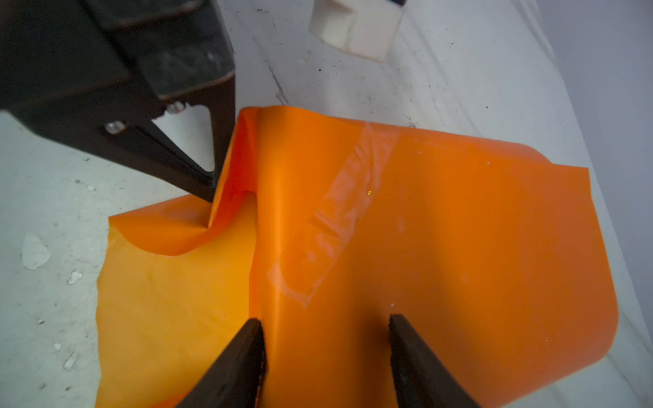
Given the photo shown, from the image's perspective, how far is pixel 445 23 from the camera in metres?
0.282

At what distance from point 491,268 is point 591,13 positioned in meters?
0.468

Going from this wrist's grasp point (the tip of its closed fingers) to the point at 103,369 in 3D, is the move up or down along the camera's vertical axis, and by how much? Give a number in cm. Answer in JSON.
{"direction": "down", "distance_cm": 3.5}

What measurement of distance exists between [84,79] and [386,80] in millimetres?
231

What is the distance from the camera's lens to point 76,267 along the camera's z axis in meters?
0.126

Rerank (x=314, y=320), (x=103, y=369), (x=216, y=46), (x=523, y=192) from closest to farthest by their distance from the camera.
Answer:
1. (x=216, y=46)
2. (x=314, y=320)
3. (x=103, y=369)
4. (x=523, y=192)

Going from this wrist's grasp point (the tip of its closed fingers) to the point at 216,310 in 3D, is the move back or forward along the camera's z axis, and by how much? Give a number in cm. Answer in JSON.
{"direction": "forward", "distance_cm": 4.8}

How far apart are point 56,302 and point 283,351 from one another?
0.443 feet

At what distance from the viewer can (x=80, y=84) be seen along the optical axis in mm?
51

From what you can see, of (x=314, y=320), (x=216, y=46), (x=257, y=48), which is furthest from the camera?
(x=257, y=48)

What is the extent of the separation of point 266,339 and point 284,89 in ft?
0.564

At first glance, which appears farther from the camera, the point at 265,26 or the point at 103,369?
the point at 265,26

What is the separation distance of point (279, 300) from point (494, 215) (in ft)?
0.416

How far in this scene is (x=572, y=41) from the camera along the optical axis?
1.154 ft

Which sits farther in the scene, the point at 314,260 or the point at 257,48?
the point at 257,48

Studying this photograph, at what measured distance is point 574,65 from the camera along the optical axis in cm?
35.0

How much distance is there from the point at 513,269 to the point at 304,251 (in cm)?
12.3

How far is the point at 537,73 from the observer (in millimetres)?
329

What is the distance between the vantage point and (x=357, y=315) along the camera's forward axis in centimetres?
8.7

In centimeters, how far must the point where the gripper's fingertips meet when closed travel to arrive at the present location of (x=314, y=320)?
1.7

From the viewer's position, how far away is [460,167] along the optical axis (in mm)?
130

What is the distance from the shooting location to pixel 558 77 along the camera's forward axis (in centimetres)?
34.8

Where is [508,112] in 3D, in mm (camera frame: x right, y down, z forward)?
(233, -100, 288)

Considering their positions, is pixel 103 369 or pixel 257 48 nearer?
pixel 103 369

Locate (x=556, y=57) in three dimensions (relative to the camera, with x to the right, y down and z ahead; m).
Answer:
(0.364, -0.203, 0.357)

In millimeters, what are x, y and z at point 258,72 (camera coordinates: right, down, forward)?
(-52, -95, 186)

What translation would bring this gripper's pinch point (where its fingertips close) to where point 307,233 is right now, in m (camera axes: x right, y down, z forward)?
(-0.004, -0.038, -0.008)
